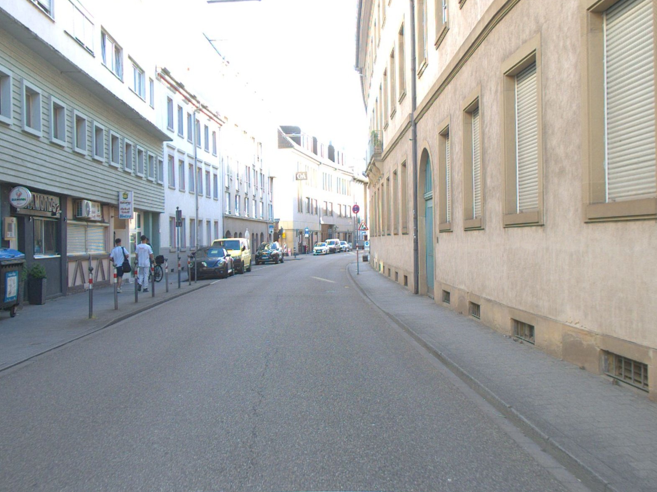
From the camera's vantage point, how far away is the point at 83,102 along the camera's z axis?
2114cm

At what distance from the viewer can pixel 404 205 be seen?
22.8 m

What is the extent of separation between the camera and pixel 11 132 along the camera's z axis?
15697mm

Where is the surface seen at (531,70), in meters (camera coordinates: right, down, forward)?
(2.95, -2.44, 9.92)

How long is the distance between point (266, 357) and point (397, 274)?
55.0 ft

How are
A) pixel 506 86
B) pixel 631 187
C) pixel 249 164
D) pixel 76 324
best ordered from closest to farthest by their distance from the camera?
pixel 631 187
pixel 506 86
pixel 76 324
pixel 249 164

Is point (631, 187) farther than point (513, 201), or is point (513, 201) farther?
point (513, 201)

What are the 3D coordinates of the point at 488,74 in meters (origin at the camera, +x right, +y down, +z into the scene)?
(2.70, -2.77, 11.50)

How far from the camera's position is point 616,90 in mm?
7390

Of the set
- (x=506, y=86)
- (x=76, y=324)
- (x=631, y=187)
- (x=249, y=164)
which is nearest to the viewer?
(x=631, y=187)

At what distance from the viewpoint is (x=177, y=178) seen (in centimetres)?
3675

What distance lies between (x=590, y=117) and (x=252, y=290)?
15.8 meters

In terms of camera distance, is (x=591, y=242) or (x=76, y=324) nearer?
(x=591, y=242)

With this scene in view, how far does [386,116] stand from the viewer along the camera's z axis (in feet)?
93.1

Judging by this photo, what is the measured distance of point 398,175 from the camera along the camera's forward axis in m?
24.0

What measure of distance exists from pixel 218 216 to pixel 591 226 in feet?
134

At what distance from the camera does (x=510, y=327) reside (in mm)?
10392

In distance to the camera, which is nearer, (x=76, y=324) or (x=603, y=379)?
(x=603, y=379)

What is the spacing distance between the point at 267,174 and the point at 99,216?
43.9m

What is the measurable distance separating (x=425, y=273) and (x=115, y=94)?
1394cm

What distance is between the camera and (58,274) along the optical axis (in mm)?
19620

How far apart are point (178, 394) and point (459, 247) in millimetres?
8636

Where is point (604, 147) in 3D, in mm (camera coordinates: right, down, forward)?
(3024, -1038, 7508)
